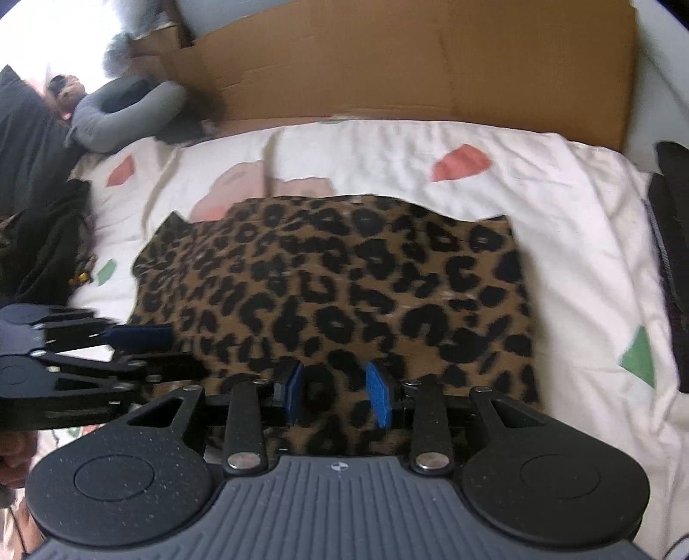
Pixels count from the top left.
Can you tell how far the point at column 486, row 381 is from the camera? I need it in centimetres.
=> Along the camera's viewing axis, the point at column 486, row 381 is 14.7 centimetres out.
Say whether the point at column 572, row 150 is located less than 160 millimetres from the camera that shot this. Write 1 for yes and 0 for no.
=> 0
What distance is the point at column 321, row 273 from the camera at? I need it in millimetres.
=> From where the picture was taken, the point at column 321, row 273 is about 200 millimetres away.
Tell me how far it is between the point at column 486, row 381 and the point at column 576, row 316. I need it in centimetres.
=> The point at column 486, row 381 and the point at column 576, row 316 are 8.9 centimetres apart.
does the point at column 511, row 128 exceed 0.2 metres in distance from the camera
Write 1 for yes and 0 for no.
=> 1
